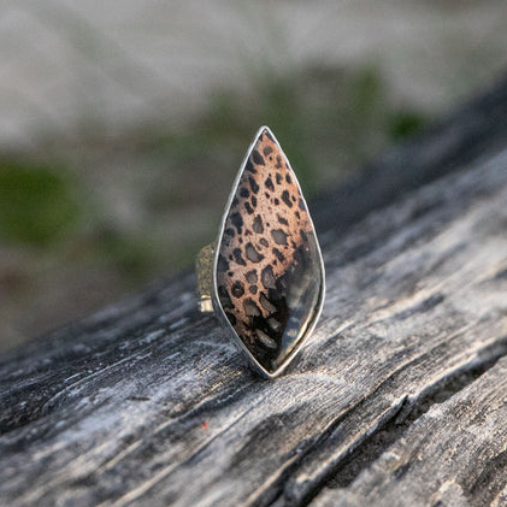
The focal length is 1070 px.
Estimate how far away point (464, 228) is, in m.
0.213
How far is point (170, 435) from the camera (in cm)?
15.1
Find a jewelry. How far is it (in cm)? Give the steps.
Location: (264, 261)
Opposite edges: (264, 127), (266, 375)
Size in pixels = sqrt((266 - 264)^2 + (375 - 127)^2) = 248 px
True size: about 3.9 cm
Depth = focal length * true size / size in pixels = 1070 * 3.9 / 248 = 16.8 cm
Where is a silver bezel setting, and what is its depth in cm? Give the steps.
Location: (216, 258)
Opposite edges: (259, 128), (273, 376)
Size in pixels = sqrt((273 - 259)^2 + (376 - 128)^2) = 248 px
True size: about 3.9 cm
Depth = focal length * true size / size in pixels = 1070 * 3.9 / 248 = 16.8 cm
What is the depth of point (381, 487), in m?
0.150
